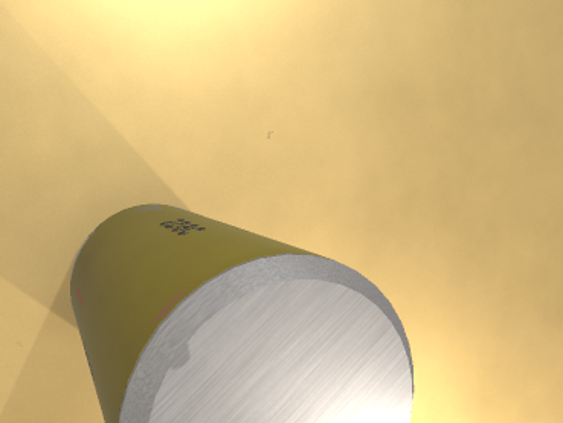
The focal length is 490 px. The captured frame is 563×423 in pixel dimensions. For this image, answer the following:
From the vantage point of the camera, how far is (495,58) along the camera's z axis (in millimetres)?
282

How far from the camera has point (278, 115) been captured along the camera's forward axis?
0.225m

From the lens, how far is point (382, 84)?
24.9 centimetres

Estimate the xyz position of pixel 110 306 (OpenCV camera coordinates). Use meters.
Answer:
(-0.041, 0.023, 0.115)

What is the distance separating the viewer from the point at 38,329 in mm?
185

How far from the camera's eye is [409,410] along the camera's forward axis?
111mm

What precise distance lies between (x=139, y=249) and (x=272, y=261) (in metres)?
0.050

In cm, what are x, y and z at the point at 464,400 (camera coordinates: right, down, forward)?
(10.2, 10.7, 29.8)

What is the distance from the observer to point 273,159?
0.226 meters

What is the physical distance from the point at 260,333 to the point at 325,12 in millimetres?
181

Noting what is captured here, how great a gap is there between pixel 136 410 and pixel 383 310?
0.172 ft

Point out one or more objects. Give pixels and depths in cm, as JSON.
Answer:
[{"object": "can", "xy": [237, 351], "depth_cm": 9.0}]

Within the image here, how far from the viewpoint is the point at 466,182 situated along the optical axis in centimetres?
28.1

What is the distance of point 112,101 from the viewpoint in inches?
7.45
